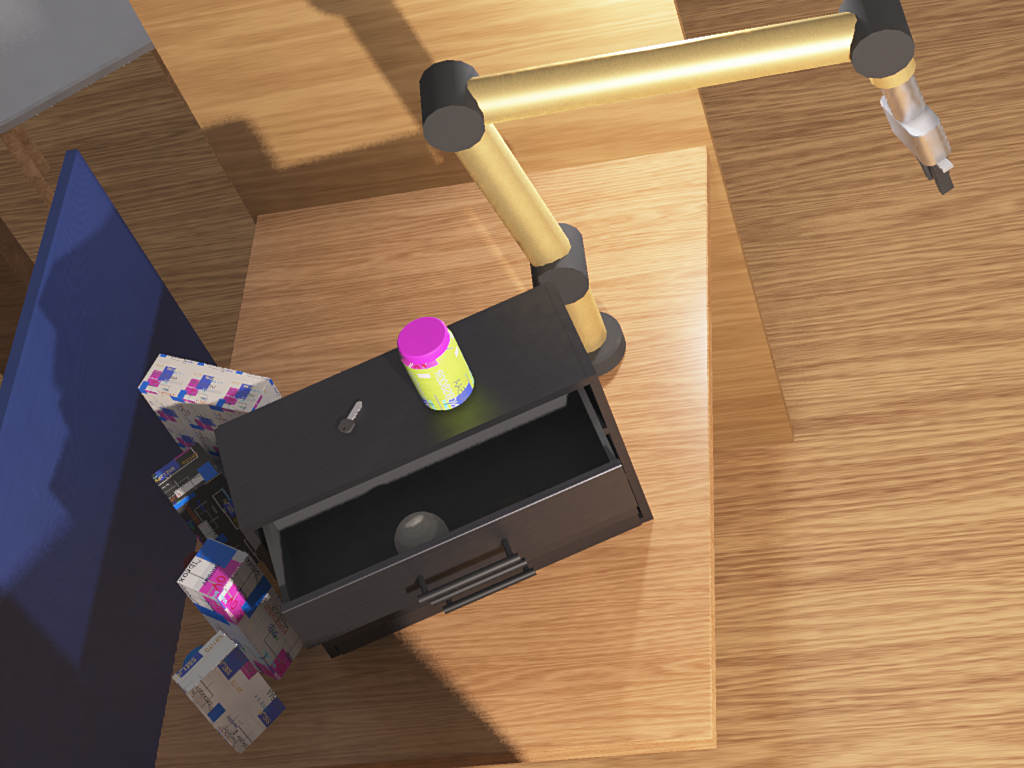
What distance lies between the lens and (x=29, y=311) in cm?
279.6

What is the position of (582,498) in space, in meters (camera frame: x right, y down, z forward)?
(0.083, 0.134, 2.201)

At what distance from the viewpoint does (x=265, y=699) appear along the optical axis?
2434mm

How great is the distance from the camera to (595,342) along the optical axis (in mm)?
2644

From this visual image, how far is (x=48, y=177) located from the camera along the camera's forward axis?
14.944ft

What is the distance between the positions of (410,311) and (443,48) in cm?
39.7

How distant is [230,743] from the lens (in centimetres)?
243.9

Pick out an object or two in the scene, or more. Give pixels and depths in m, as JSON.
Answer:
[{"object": "box", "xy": [203, 498], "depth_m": 2.499}]

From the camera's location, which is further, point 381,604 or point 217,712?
point 217,712

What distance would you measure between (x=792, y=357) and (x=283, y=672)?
1.45 m

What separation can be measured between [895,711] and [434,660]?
997 mm

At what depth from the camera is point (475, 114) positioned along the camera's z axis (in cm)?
227.3

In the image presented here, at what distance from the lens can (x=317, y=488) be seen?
2265 mm

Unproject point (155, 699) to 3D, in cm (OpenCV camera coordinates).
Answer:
(-57.5, 50.9, 302.6)

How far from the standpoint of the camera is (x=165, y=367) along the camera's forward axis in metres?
2.49

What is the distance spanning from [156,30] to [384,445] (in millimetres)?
850

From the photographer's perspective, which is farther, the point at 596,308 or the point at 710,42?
the point at 596,308

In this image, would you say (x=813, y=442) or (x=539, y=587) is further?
(x=813, y=442)
